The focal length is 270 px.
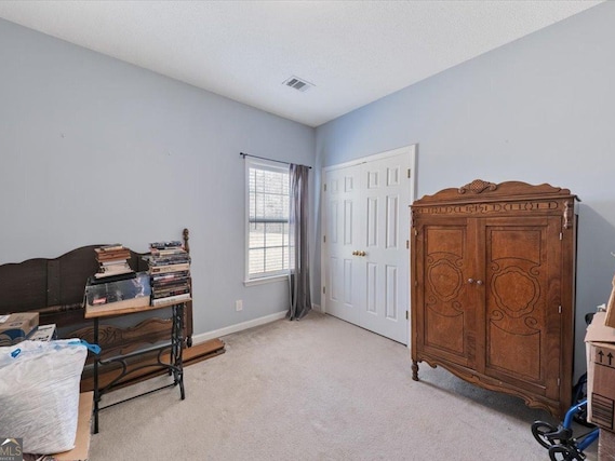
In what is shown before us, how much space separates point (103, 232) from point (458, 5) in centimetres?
322

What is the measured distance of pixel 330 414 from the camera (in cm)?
185

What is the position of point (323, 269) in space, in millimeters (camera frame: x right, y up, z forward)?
(225, -570, 3894)

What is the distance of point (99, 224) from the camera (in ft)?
7.42

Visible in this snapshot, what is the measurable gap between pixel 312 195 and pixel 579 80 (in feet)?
9.23

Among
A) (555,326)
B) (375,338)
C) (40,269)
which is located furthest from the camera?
(375,338)

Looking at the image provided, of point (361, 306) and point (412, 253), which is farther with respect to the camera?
point (361, 306)

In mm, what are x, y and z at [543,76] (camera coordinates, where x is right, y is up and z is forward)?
(1791, 1179, 2089)

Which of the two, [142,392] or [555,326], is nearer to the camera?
[555,326]

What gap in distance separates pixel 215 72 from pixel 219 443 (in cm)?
300

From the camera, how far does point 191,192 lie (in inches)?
110

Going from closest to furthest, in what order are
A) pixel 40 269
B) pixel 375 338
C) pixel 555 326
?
1. pixel 555 326
2. pixel 40 269
3. pixel 375 338

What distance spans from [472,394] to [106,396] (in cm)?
280

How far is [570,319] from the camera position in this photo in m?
1.60

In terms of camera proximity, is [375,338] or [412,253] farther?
[375,338]

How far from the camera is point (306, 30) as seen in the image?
202 centimetres

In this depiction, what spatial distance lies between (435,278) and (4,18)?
377 centimetres

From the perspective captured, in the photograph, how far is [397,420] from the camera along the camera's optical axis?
1794mm

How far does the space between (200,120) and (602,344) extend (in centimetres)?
335

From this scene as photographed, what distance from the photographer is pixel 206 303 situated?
2.91m

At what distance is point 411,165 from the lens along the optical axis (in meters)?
2.86

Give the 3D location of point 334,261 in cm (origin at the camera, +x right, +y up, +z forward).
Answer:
(37, -44, 375)

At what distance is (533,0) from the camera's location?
1786mm
